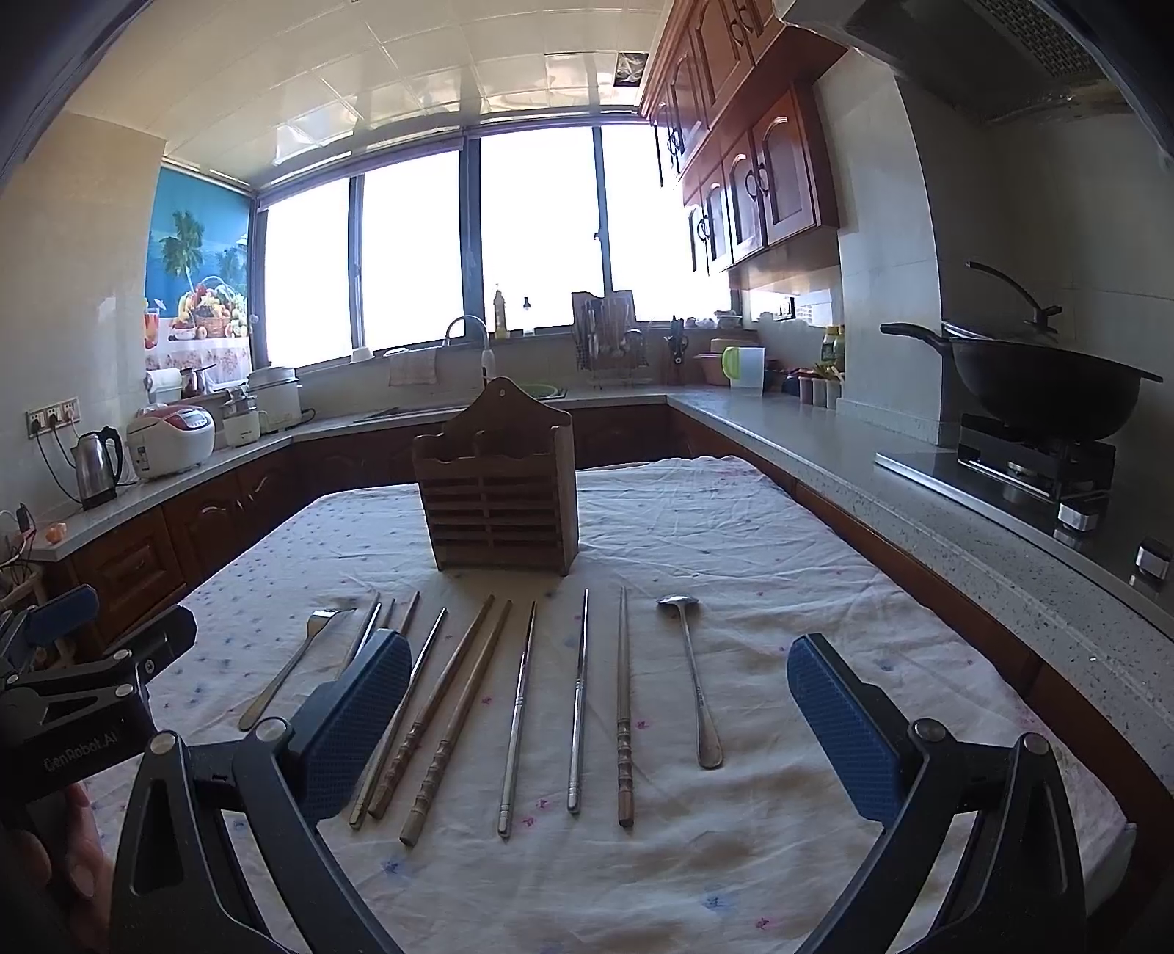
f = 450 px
Is the slatted wooden utensil holder more than 21 cm wide, edge to edge? Reply YES or NO.
=> NO
Camera distance of the rice cooker at (x=275, y=385), in cm?
=> 162.3 cm
